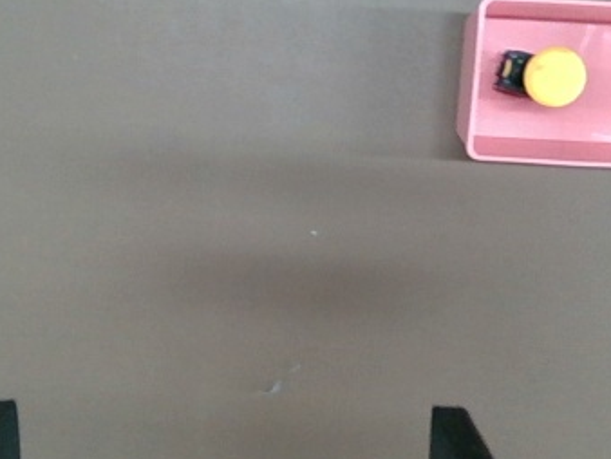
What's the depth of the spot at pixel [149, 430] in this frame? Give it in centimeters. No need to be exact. around 60 centimeters
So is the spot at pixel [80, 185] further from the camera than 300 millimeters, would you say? yes
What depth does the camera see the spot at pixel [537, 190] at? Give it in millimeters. around 552 millimeters
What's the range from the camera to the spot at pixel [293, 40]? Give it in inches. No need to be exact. around 21 inches
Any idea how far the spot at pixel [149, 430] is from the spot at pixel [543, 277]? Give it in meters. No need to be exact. around 0.35 meters
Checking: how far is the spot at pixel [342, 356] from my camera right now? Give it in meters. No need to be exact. around 0.58 meters
